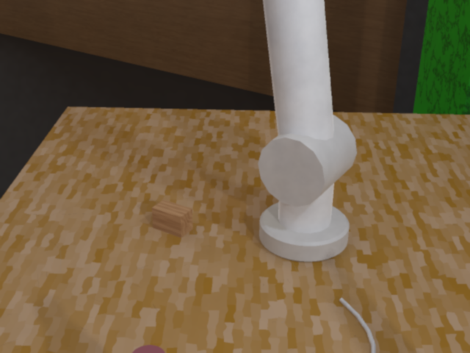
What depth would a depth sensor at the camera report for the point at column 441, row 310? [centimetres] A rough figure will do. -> 88 centimetres
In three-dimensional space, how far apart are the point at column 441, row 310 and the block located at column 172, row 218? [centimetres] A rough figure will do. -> 42 centimetres
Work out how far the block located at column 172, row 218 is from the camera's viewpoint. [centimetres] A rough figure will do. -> 103 centimetres
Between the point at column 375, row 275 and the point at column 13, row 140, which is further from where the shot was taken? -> The point at column 13, row 140
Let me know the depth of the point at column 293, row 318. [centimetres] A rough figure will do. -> 87 centimetres
